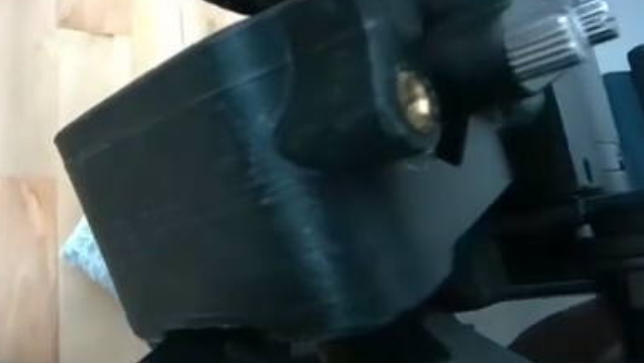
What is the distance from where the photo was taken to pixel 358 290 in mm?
67

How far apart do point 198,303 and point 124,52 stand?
27.9 centimetres

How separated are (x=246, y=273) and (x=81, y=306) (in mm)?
225

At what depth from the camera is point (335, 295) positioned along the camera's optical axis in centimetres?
6.7

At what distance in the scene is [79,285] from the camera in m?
0.26

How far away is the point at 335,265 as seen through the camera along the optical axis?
0.07 meters

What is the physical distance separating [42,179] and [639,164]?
125.7 centimetres

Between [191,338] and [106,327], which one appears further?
[106,327]

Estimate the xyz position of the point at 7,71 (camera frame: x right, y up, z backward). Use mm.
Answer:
(-172, 60, -274)

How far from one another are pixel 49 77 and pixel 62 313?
0.425ft

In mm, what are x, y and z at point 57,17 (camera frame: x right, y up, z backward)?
(-155, 96, -298)

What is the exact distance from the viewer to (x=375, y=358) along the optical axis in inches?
2.71

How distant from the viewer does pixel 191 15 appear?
34.6 centimetres

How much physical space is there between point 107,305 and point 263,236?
9.02 inches

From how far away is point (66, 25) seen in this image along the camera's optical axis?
0.981 feet

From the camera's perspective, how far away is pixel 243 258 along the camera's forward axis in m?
0.07

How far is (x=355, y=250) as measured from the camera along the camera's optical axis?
67mm

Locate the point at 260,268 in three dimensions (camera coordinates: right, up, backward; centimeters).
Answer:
(-0.8, -1.1, -6.7)

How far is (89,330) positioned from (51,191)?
0.07 meters
